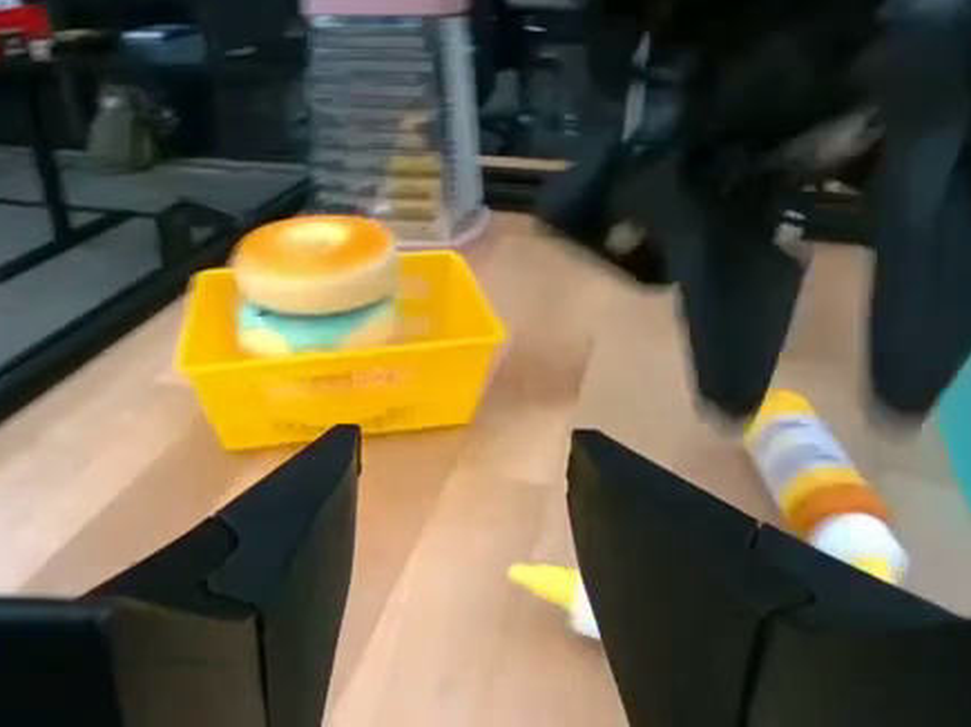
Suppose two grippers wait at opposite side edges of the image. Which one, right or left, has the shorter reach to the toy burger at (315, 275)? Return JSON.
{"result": "left"}
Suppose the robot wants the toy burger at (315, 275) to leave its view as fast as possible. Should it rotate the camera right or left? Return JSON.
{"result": "right"}
